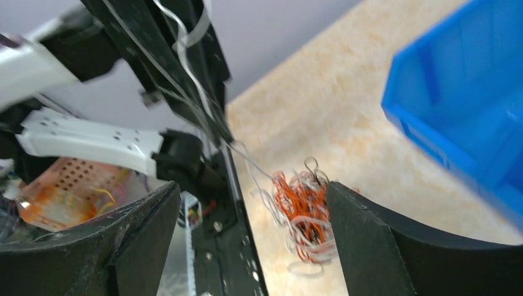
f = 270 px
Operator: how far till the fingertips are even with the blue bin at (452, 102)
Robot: 19.8 centimeters.
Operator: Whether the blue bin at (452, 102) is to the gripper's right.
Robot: Yes.
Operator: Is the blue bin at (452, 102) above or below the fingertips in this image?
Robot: Above.
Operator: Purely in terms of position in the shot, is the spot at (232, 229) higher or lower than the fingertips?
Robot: Lower.
